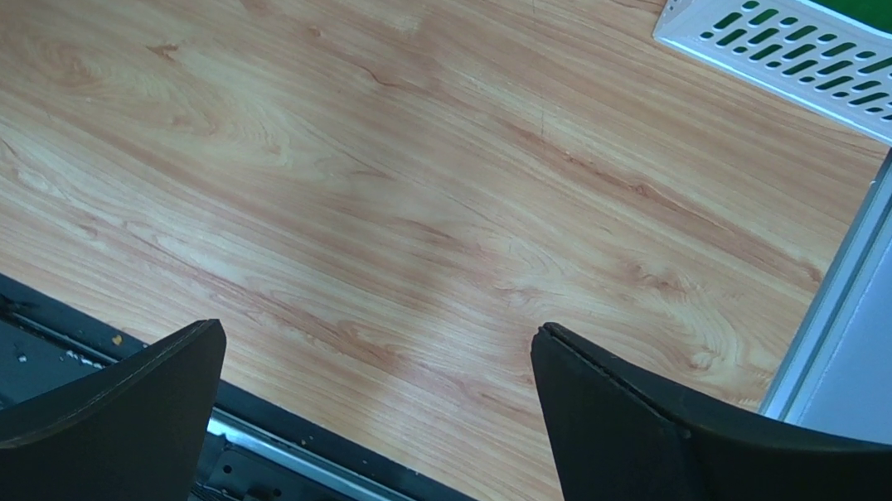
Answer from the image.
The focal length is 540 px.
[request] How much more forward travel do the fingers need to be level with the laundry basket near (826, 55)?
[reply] Approximately 8.8 inches.
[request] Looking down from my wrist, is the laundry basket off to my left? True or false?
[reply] False.
